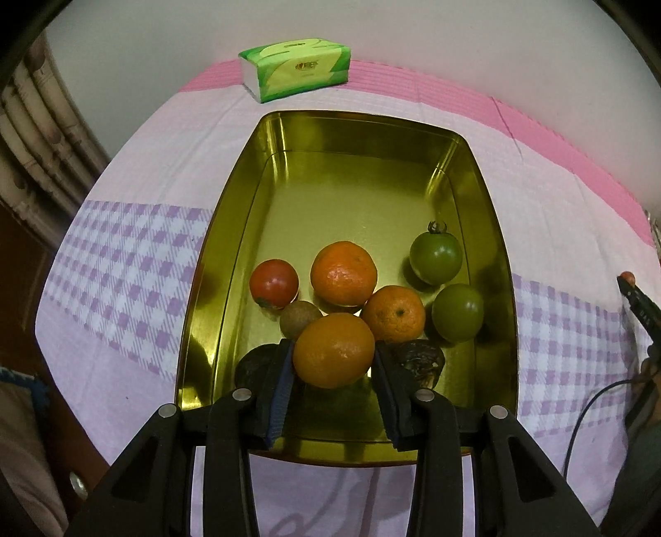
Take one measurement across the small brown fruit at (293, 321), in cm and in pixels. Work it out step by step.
True size ≈ 2.4 cm
Edges: (281, 332), (313, 304)
Apparent size = √((313 − 281)² + (332 − 304)²) = 43 px
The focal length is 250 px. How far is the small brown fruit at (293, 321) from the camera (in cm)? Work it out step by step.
Depth = focal length × true size / apparent size = 250 × 2.4 / 43 = 14.0 cm
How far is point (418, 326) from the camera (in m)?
0.136
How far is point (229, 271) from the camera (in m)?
0.159
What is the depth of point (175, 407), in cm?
6.6
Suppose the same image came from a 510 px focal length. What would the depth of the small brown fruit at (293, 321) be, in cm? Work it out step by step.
Depth = focal length × true size / apparent size = 510 × 2.4 / 43 = 28.5 cm
